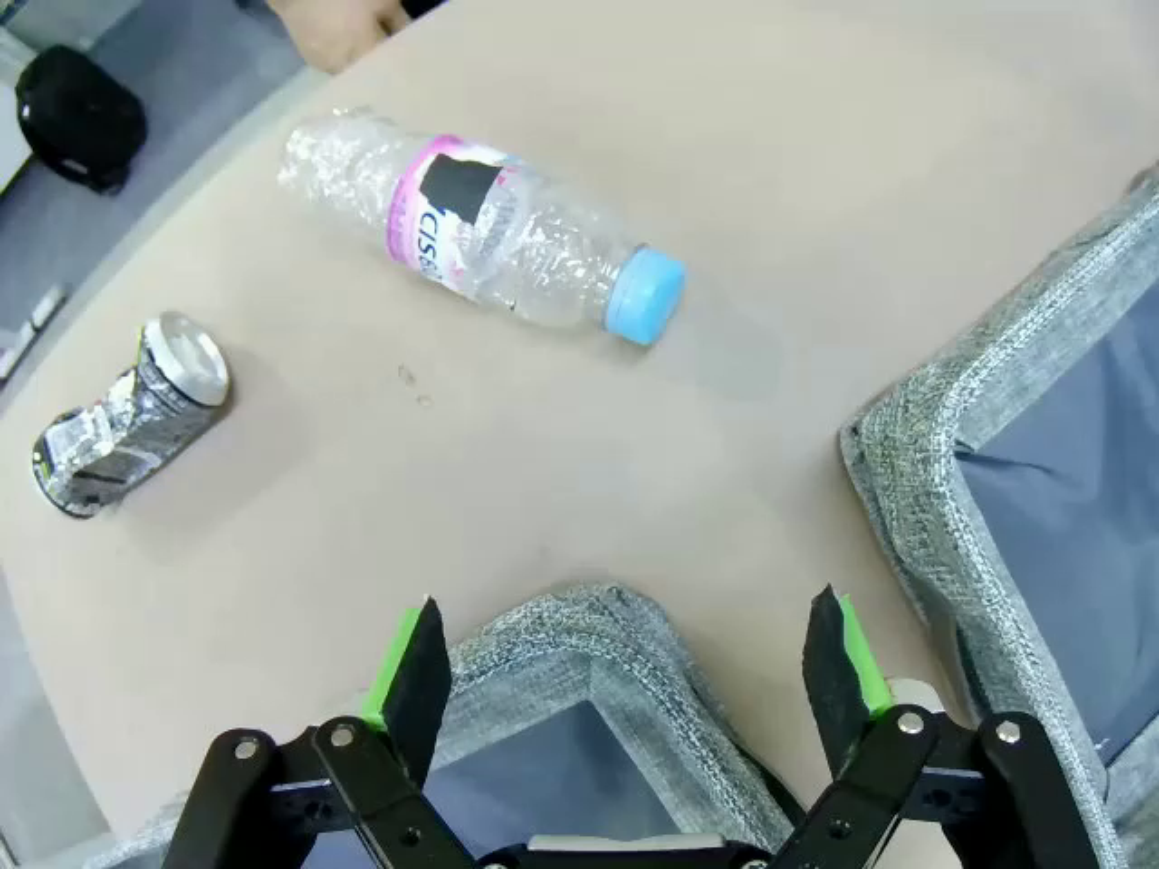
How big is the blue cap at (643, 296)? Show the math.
Actual span ≈ 3.2 cm
Edge pixels: (623, 338), (664, 255)
Span in pixels = √((664 − 623)² + (338 − 255)²) = 93 px
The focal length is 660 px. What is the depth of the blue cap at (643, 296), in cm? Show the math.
Distance = focal length × actual span ÷ span in pixels = 660 × 3.2 ÷ 93 = 22.7 cm
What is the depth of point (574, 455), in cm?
24.6
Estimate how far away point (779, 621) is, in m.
0.227
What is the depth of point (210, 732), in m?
0.261
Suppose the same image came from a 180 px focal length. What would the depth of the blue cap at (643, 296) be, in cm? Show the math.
Distance = focal length × actual span ÷ span in pixels = 180 × 3.2 ÷ 93 = 6.2 cm
